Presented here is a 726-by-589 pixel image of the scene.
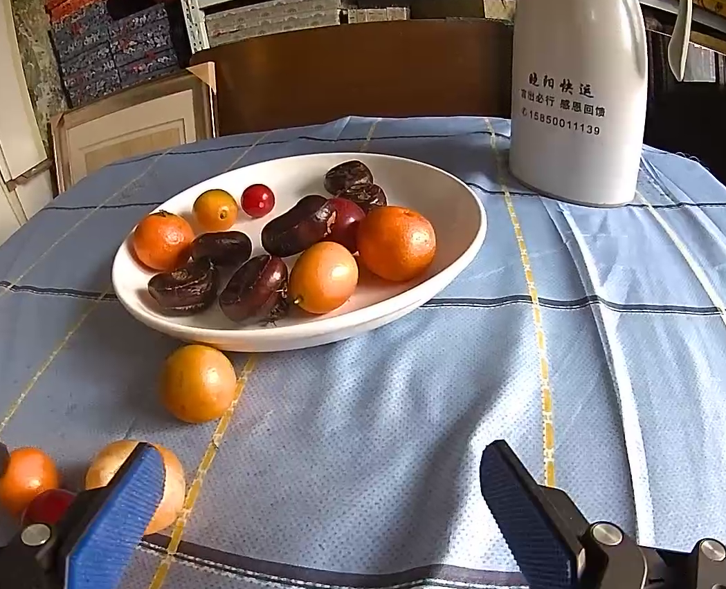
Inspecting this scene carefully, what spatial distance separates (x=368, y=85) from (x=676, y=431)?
1105 millimetres

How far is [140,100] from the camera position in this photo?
1.074 m

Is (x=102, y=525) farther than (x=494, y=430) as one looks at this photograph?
No

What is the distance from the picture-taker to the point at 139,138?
3.685ft

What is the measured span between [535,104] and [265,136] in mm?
385

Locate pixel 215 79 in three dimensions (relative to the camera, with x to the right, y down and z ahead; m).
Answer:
(-0.408, -0.634, 1.068)

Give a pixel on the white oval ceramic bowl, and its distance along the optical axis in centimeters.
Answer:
[446,281], 21.1 centimeters

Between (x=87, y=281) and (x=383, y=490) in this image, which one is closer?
(x=383, y=490)

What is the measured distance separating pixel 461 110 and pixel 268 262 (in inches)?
40.30

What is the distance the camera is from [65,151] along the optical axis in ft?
3.752

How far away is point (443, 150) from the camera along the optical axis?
1.531ft

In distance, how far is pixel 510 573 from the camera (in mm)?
126

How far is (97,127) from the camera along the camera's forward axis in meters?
1.110

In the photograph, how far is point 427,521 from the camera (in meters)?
0.147

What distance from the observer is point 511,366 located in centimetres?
20.8

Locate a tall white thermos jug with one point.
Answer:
[581,53]

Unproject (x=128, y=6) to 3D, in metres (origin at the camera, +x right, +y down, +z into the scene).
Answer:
(-0.788, -1.053, 1.083)

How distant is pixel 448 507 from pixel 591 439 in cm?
7.7

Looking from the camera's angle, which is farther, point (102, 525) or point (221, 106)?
point (221, 106)
